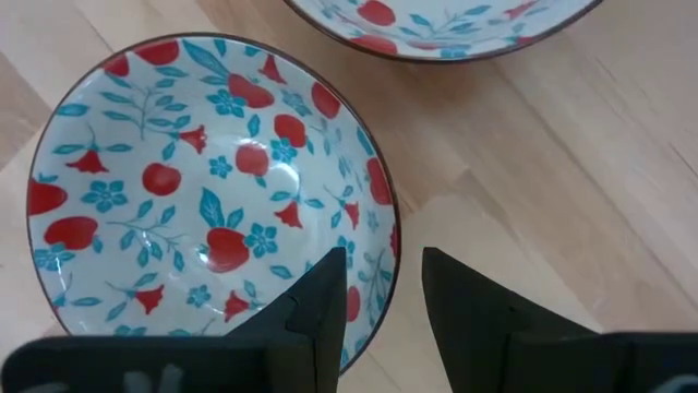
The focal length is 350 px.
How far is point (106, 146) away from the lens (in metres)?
0.122

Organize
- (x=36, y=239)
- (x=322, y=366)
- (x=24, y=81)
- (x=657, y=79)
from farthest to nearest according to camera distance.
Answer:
(x=24, y=81), (x=657, y=79), (x=36, y=239), (x=322, y=366)

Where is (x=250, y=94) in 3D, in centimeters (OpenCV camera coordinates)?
(-3.5, -3.7, 12.3)

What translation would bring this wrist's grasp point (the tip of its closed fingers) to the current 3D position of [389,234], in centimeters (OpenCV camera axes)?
(0.0, -0.9, -0.8)

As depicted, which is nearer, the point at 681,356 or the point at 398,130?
the point at 681,356

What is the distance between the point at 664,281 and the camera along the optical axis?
0.144m

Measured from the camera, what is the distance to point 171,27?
158mm

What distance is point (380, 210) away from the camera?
4.10 inches

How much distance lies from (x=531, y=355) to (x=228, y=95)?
0.117m

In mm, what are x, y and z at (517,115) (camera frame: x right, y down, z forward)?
(68, -35, 144)

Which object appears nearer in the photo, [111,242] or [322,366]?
[322,366]

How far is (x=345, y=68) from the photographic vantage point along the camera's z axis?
0.494 ft

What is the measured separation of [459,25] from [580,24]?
0.055 metres

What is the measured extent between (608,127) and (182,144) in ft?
0.558

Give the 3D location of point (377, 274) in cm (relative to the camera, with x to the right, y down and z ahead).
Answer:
(0.8, 2.3, 10.8)

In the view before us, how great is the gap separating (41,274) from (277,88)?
99mm

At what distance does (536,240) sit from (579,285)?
0.087 feet

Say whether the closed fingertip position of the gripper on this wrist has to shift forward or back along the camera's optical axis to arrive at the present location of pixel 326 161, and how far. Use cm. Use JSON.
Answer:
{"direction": "forward", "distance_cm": 2.5}

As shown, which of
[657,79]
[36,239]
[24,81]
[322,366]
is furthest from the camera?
[24,81]

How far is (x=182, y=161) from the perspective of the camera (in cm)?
14.4

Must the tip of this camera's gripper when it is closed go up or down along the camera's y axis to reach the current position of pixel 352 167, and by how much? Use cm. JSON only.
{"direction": "up", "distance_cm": 2.9}

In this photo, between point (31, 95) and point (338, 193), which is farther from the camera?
point (31, 95)

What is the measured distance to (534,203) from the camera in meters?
0.147

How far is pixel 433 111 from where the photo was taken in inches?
5.83

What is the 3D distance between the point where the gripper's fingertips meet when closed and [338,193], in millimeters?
38

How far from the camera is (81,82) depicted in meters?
0.106
